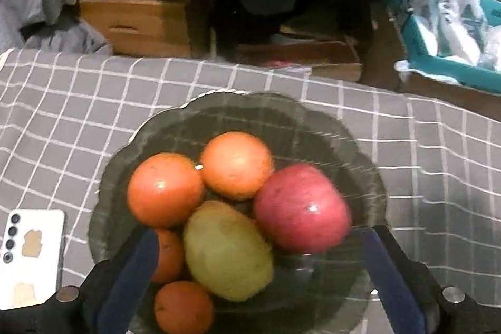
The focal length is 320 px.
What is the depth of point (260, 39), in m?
0.80
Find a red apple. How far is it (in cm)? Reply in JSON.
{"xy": [301, 208], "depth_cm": 22.8}
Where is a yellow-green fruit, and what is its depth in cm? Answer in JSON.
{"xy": [227, 250], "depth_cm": 21.3}
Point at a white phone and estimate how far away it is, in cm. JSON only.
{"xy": [29, 258], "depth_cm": 23.9}
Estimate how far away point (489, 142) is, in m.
0.33
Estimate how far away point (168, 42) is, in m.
0.79
